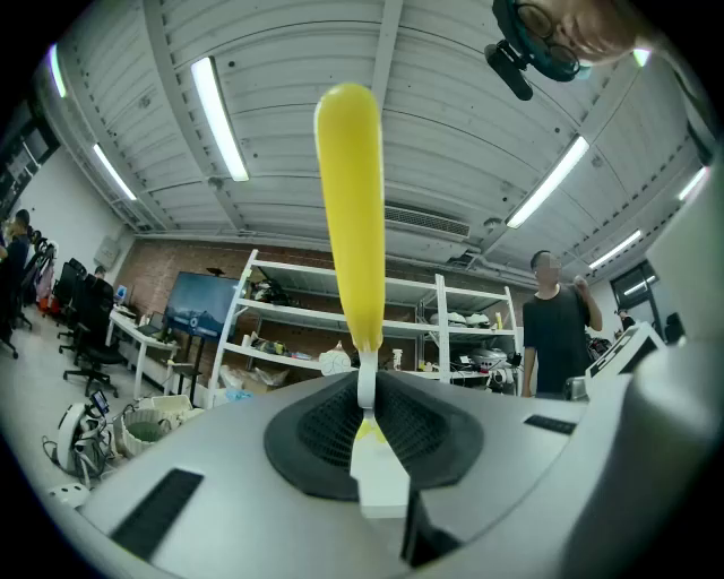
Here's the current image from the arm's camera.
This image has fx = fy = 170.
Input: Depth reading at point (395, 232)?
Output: 2.07 m
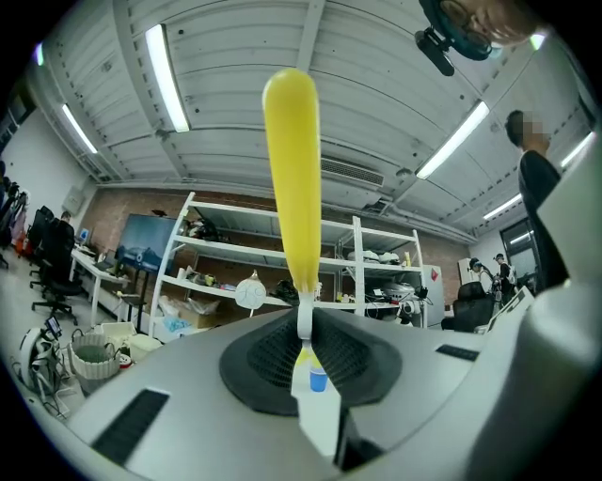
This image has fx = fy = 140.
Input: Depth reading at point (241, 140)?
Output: 1.72 m
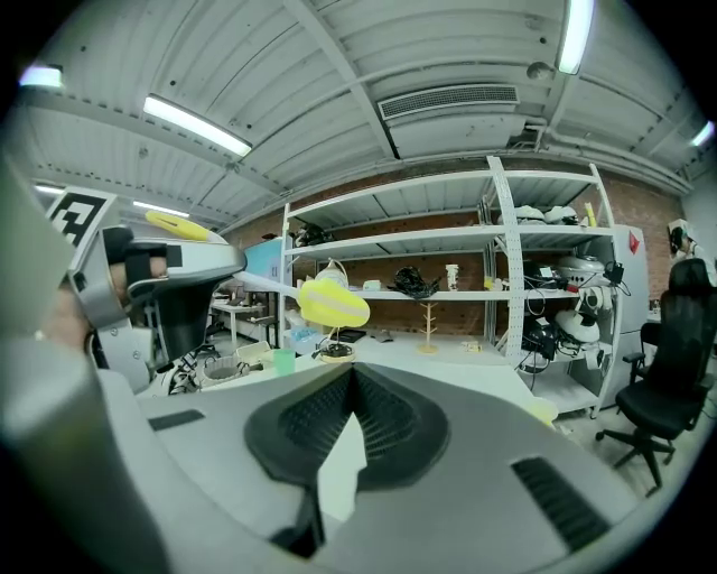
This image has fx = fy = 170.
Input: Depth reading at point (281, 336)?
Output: 1.74 m
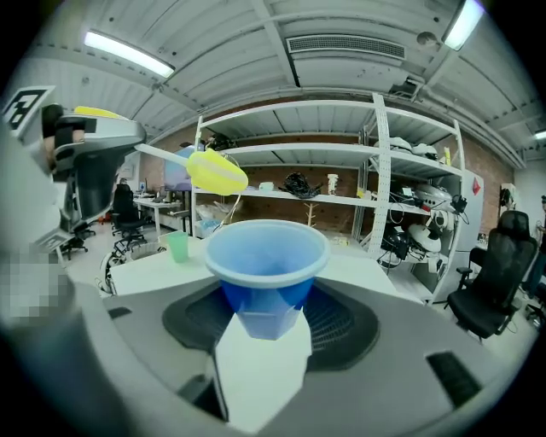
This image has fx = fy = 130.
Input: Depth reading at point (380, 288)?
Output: 0.29 m
